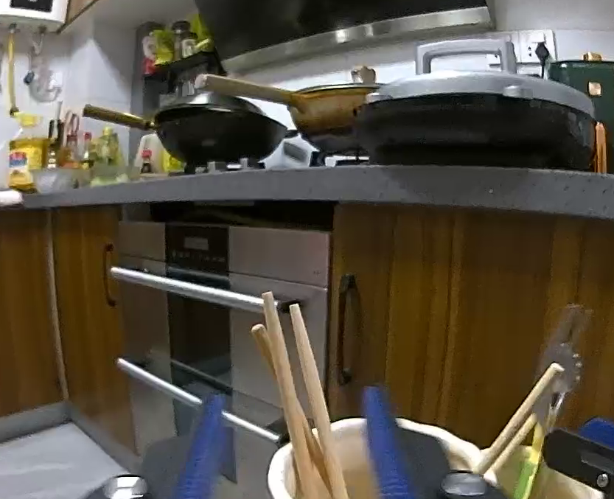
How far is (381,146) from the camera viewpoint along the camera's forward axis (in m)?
0.53

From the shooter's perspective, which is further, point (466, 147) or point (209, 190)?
point (209, 190)

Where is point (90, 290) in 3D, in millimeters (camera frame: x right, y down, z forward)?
(-571, 99, 1100)

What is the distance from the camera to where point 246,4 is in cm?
123.5

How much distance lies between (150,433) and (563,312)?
93.0 cm

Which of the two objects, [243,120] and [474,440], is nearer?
[474,440]

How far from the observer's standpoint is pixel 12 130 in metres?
1.53

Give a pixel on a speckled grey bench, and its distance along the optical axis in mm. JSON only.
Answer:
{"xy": [445, 189], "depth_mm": 479}

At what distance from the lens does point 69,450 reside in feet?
3.85

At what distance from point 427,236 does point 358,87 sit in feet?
1.29

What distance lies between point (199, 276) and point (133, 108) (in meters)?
1.28

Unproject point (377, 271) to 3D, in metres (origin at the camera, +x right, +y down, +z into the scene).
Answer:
(0.089, 0.027, 0.570)

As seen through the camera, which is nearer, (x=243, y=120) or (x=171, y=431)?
(x=171, y=431)

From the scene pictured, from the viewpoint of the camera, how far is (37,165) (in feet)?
4.87

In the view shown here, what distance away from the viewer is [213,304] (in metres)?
0.78

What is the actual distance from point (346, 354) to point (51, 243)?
1.09 meters

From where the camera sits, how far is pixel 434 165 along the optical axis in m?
0.49

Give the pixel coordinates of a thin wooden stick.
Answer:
(526,409)

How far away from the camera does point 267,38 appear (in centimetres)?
129.0
